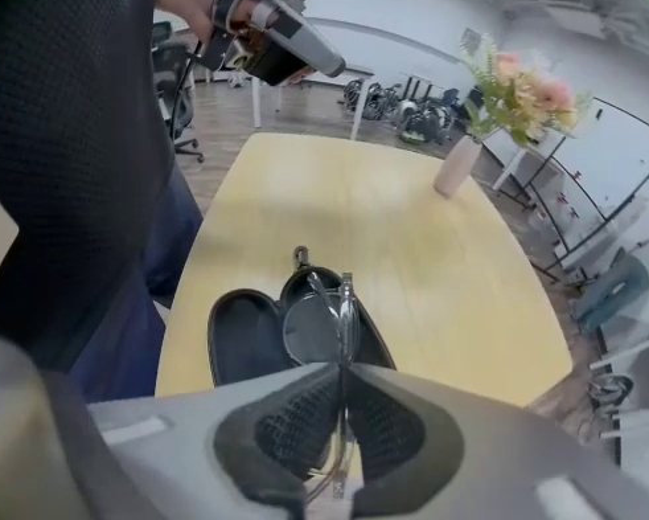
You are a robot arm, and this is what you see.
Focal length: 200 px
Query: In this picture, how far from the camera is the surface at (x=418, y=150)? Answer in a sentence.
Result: Measured from the camera, the surface at (x=418, y=150) is 93.0 in away.
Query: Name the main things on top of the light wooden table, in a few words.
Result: An open black case, glasses, and a vase of flowers
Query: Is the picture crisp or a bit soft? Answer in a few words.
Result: A bit soft and blurry
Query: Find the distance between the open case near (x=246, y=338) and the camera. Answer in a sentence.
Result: The open case near (x=246, y=338) has a depth from the camera of 6.7 in.
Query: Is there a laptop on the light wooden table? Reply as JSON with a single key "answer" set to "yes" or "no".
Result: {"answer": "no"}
